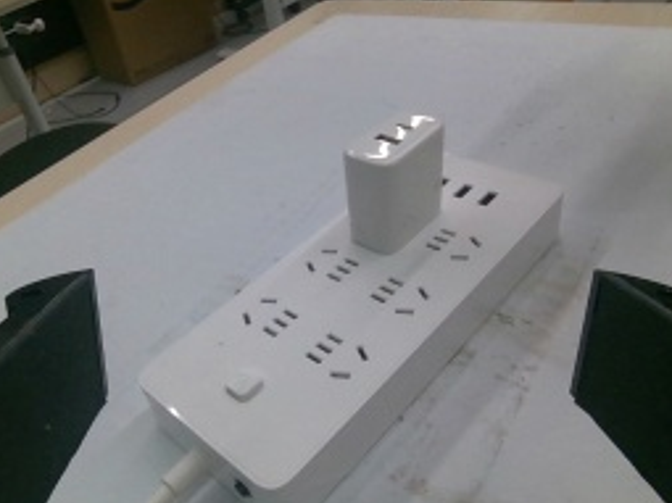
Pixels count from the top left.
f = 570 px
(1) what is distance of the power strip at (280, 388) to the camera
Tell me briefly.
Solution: Roughly 217 millimeters.
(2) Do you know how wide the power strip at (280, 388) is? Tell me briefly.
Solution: About 89 millimeters.
